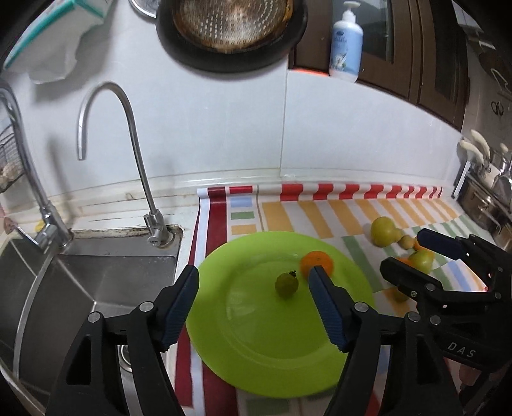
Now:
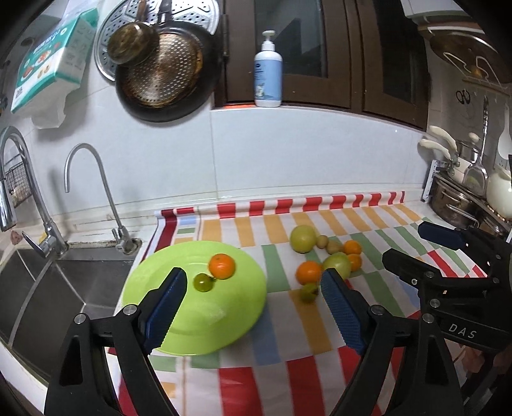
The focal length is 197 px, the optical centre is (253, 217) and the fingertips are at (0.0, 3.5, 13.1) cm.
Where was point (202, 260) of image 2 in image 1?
[285, 258]
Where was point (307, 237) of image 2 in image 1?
[392, 230]
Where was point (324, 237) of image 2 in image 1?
[400, 230]
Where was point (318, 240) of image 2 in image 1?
[394, 233]
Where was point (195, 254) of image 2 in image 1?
[272, 250]
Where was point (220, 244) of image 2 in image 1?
[296, 234]
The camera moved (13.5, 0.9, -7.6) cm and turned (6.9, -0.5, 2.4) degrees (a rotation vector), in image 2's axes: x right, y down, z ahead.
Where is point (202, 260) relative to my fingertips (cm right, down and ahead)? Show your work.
Same point in image 1: (285, 258)
Lens distortion: small
Corrected for the turn = (285, 258) rotated by (-6.9, 0.5, -2.4) degrees = (290, 282)
Disparity in x = 290 - 202 = 88 px
Pixels from centre = 290 - 253 = 37 px
Depth = (focal length * move right - pixels from centre * move ahead) / disparity = (197 * 13.5 - 37 * (-7.6)) / 88 = (2659.5 - (-281.2)) / 88 = 2940.7 / 88 = 33.4 cm
Right of the camera ~ -9.1 cm
Down from the camera ~ 7.5 cm
Offset = (right, down, depth) - fingertips = (-9.1, 7.5, 33.4) - (0.0, 3.5, 13.1) = (-9.1, 4.0, 20.3) cm
Between the fingers? no
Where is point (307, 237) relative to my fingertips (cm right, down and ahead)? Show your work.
Same point in image 1: (392, 230)
Lens distortion: too large to triangulate
Depth ~ 33.4 cm
Right of the camera ~ 9.4 cm
Down from the camera ~ 3.5 cm
Offset = (right, down, depth) - fingertips = (9.4, 3.5, 33.4) - (0.0, 3.5, 13.1) = (9.4, 0.0, 20.3) cm
Between the fingers? no
